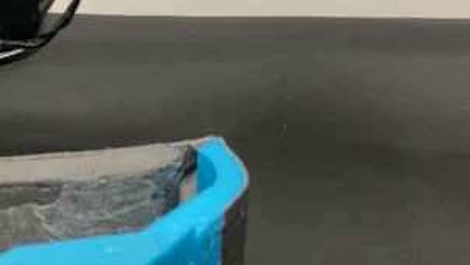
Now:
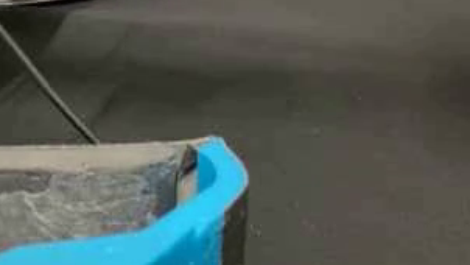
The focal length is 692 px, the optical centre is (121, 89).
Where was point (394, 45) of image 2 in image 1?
[163, 120]
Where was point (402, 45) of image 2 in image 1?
[170, 120]
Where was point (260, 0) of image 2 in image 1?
[52, 85]
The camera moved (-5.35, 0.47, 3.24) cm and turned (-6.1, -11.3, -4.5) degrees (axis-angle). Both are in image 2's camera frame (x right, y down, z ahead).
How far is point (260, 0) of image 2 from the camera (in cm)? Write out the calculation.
In image 1: (52, 85)
Lens distortion: small
Corrected for the turn = (52, 85) rotated by (6.1, 11.3, 4.5) degrees = (192, 11)
Shift in x = 192 − 260 = -68 px
Pixels from centre = 192 − 121 = 71 px
Depth = (focal length × move right − pixels from centre × move ahead) ÷ shift = (692 × (-5.35) − 71 × 3.24) ÷ (-68) = (-3702.2 − 230.04) ÷ (-68) = -3932.24 ÷ (-68) = 57.8 cm
